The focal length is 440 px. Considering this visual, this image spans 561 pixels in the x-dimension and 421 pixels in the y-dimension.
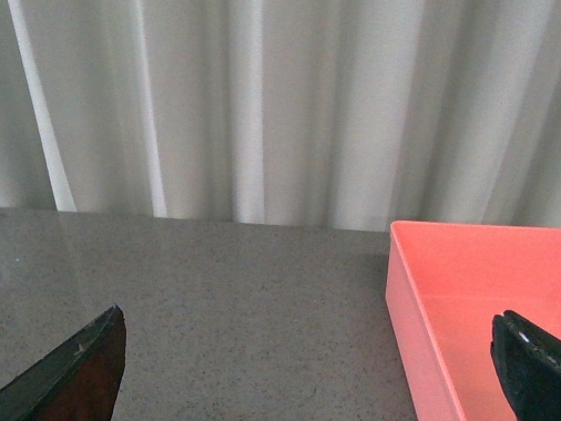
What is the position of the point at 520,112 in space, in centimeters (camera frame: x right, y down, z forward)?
(31.8, -13.0, 59.7)

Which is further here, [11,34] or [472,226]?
[11,34]

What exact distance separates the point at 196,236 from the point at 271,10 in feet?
1.108

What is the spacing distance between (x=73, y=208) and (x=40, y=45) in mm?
261

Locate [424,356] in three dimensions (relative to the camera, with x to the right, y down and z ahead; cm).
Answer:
(12.4, 12.7, 38.3)

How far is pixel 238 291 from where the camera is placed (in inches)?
22.15

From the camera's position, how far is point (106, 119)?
0.679 metres

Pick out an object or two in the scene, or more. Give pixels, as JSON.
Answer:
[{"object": "pink bin", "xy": [486, 317]}]

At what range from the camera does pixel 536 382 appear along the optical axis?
85 mm

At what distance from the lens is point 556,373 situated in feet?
0.261

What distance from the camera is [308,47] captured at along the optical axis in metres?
0.594

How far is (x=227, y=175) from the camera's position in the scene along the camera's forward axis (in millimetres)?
718

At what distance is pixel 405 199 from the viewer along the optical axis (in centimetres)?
72.2

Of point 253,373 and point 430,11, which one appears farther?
point 430,11

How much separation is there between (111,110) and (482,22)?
1.763ft

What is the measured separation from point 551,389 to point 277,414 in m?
0.366

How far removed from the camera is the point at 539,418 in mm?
84

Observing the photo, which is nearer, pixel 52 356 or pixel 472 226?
pixel 52 356
